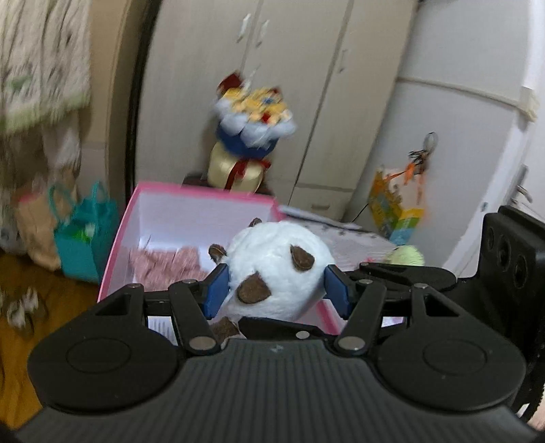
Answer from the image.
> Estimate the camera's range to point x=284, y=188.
117.2 centimetres
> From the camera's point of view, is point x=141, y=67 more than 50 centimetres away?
yes
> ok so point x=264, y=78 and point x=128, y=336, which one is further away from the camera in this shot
point x=264, y=78
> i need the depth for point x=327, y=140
109.6 centimetres
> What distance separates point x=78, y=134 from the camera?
82.1 centimetres
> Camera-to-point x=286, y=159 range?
109.1 centimetres
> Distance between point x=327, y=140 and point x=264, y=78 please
39.9 centimetres
